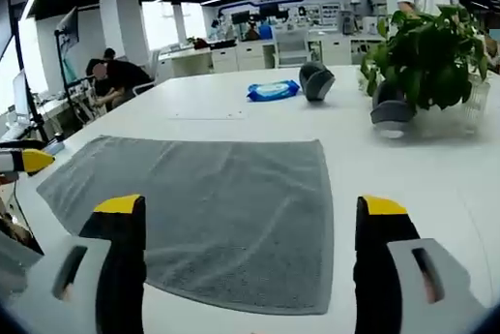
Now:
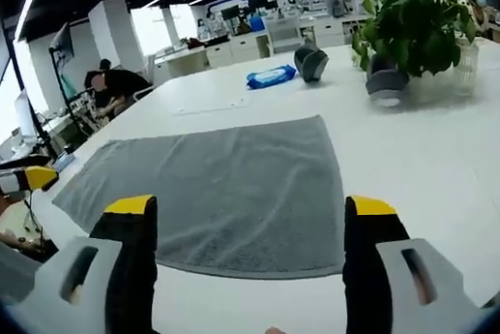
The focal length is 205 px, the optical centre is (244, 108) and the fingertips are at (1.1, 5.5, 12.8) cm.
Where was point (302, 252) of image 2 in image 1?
[281, 288]
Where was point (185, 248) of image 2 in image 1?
[161, 265]
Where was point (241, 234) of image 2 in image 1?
[221, 262]
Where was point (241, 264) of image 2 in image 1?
[217, 292]
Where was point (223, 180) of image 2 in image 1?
[212, 199]
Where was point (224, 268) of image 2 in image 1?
[200, 294]
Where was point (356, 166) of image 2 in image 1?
[351, 202]
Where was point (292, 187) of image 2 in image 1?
[281, 218]
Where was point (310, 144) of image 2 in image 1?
[306, 172]
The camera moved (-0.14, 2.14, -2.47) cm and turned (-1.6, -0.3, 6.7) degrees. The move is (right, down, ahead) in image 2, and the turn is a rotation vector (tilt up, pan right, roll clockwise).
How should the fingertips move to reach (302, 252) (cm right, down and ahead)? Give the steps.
In image 1: (281, 288)
Lens distortion: too large to triangulate
Depth ≈ 18.4 cm
Right of the camera ≈ 6.6 cm
Down from the camera ≈ 16.3 cm
Offset = (right, down, depth) - fingertips = (6.6, 16.3, 18.4) - (1.1, 5.5, 12.8) = (5.5, 10.8, 5.6) cm
If I closed now, would that point be between the fingertips? no
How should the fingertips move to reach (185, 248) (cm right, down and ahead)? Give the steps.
In image 1: (161, 265)
Lens distortion: too large to triangulate
Depth ≈ 22.0 cm
Right of the camera ≈ -8.0 cm
Down from the camera ≈ 18.8 cm
Offset = (right, down, depth) - fingertips = (-8.0, 18.8, 22.0) - (1.1, 5.5, 12.8) = (-9.1, 13.3, 9.2) cm
If I closed now, would that point be between the fingertips? no
